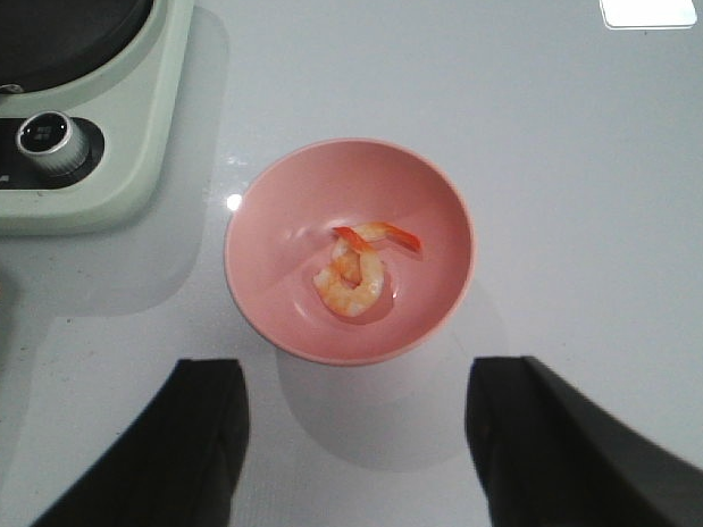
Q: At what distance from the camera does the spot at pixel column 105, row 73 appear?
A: Approximately 35.6 centimeters
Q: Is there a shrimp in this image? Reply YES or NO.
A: YES
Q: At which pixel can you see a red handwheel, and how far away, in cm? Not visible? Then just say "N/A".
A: N/A
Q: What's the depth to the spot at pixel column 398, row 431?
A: Approximately 31.8 centimeters
